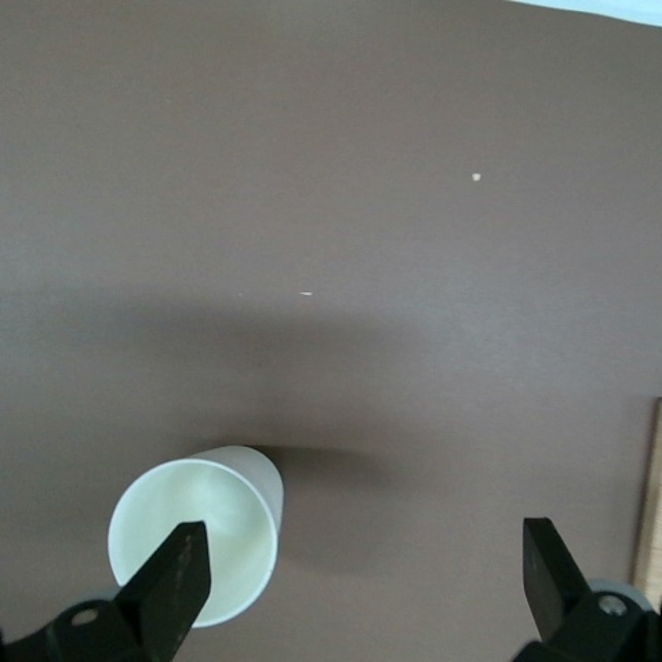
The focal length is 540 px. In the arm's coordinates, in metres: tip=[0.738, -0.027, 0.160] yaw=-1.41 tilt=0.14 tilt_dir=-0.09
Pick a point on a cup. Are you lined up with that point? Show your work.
Cup: at (229, 488)
Where the gripper would land: (371, 436)
Gap right in the picture ≈ -0.086 m
Gap up in the picture ≈ -0.030 m
Picture right, in the arm's axes = (cos(yaw), sin(yaw)) = (cos(-1.41), sin(-1.41)) = (0.160, -0.987)
Picture up, in the arm's axes = (-sin(yaw), cos(yaw)) = (0.987, 0.160)
Move = gap right × picture right + gap up × picture up = -0.086 × (0.160, -0.987) + (-0.030) × (0.987, 0.160) = (-0.043, 0.080) m
New position = tip + move = (0.738, -0.027) + (-0.043, 0.080) = (0.695, 0.053) m
Length of the move = √((-0.043)² + 0.080²) = 0.091 m
Lined up (within 0.02 m)? 0.091 ≥ 0.02, so no
